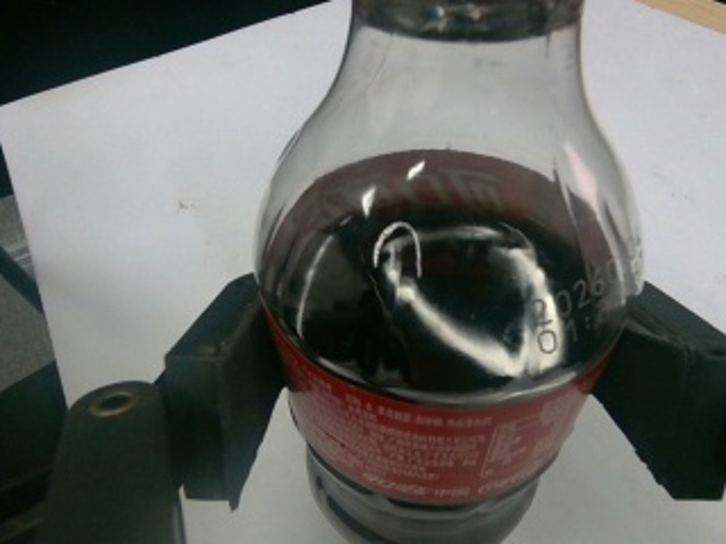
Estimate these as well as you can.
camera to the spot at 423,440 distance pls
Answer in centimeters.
7.2 cm

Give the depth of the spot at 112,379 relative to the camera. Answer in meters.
0.217 m

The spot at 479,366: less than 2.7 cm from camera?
No

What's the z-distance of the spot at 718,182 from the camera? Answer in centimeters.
25.2 cm

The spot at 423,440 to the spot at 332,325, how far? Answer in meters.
0.022 m

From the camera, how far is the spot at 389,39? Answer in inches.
2.5 in

